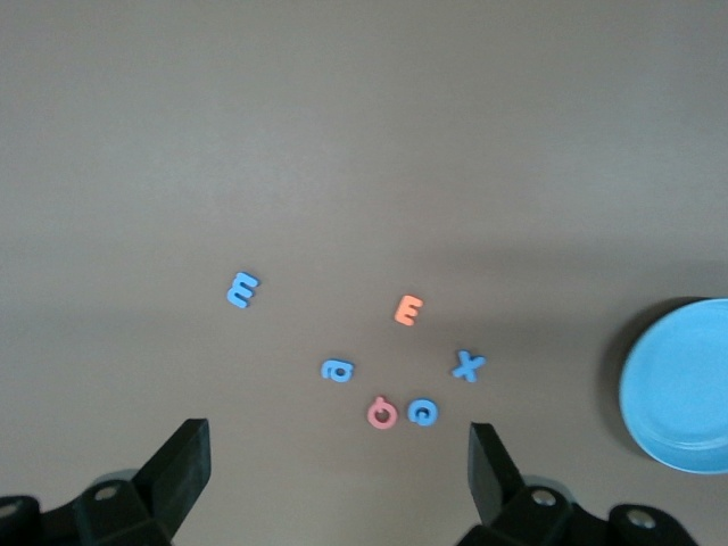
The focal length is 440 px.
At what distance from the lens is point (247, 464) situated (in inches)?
20.86

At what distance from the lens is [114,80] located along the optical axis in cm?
46.5

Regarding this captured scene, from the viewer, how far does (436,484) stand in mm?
524

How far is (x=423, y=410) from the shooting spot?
50.7 cm

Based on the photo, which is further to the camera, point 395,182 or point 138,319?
point 138,319

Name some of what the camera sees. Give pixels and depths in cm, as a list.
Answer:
- blue plate [683, 388]: 49.1 cm

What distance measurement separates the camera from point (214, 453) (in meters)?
0.529

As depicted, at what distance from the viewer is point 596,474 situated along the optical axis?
0.516 meters

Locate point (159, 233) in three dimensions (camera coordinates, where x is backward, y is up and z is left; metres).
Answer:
(-0.489, 0.049, 0.231)

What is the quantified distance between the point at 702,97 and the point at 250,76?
0.466 meters

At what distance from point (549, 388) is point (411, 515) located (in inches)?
8.95

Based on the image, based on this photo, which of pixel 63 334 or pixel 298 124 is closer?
pixel 298 124

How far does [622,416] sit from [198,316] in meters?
0.500

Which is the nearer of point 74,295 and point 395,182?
point 395,182

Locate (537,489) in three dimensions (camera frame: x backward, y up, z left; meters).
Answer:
(-0.109, -0.053, -0.042)

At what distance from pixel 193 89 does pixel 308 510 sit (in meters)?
0.502

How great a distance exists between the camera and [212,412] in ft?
1.708

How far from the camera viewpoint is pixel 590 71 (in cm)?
44.8
